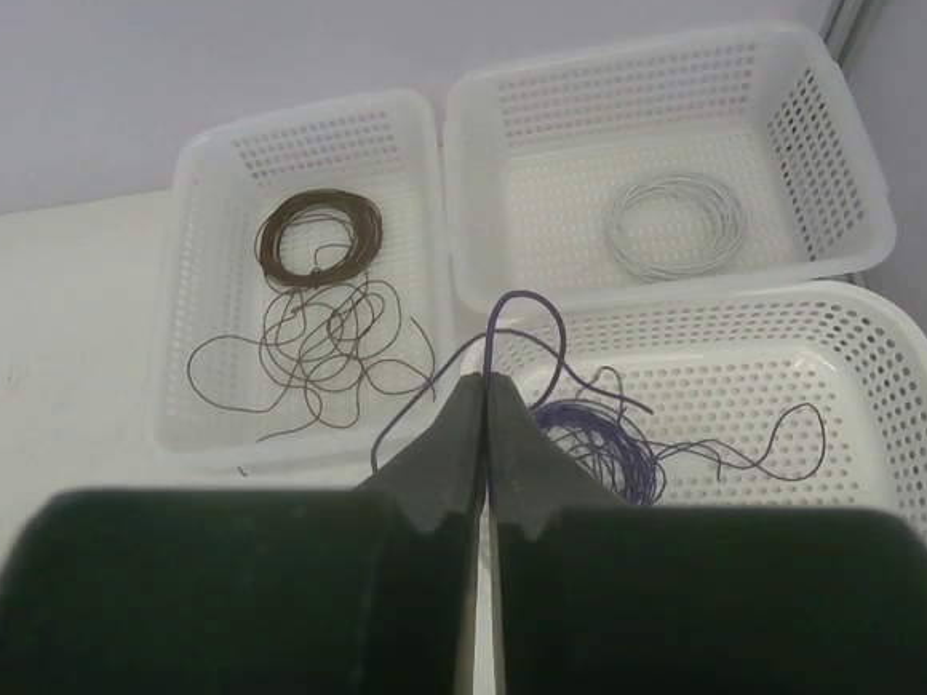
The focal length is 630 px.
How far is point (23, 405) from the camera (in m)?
0.66
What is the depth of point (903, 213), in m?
0.53
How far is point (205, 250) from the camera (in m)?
0.62
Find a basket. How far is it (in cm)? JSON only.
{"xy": [747, 106], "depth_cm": 64.3}
